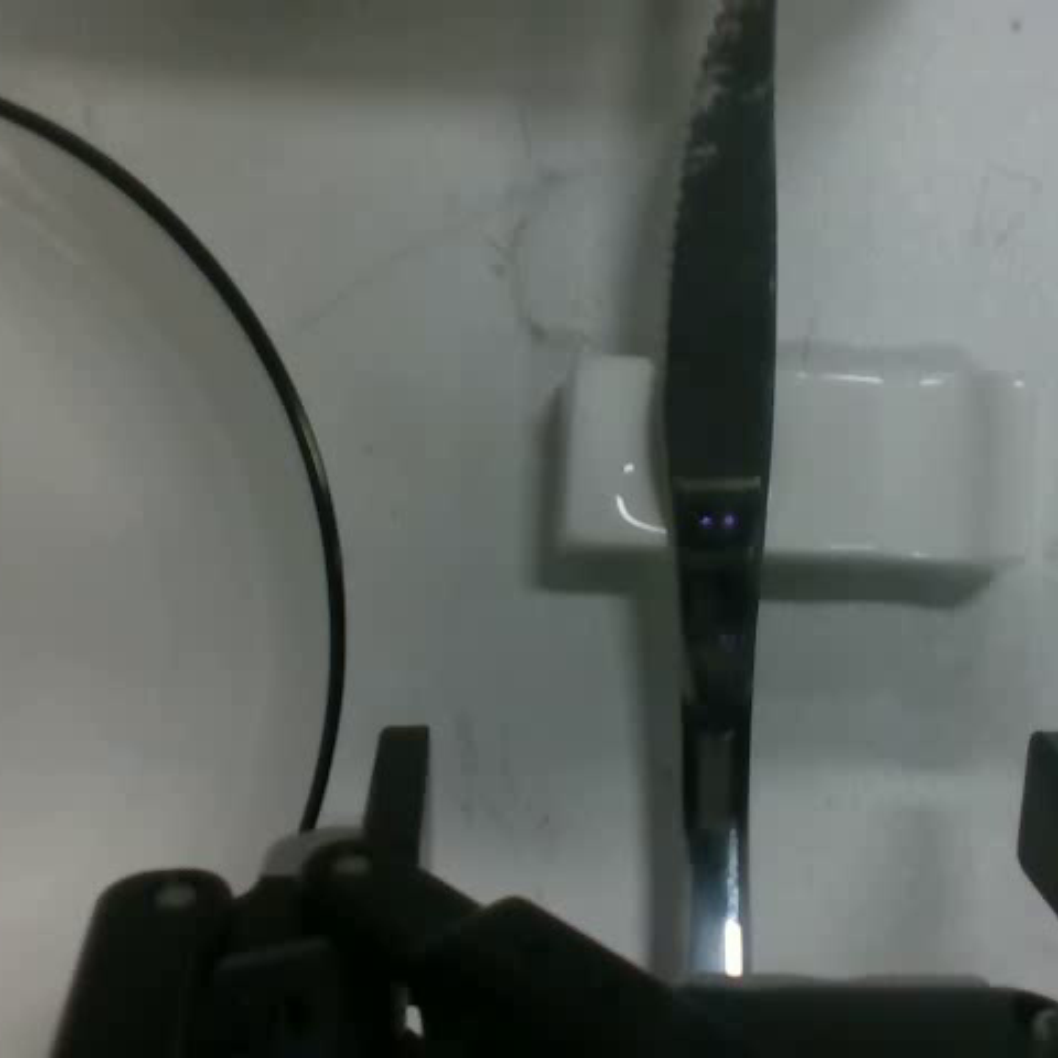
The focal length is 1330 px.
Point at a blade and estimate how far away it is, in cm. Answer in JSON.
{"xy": [719, 397], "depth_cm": 20.3}
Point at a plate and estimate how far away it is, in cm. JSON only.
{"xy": [67, 596], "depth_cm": 22.1}
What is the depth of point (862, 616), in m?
0.218
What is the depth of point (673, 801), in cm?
21.7
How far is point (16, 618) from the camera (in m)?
0.221
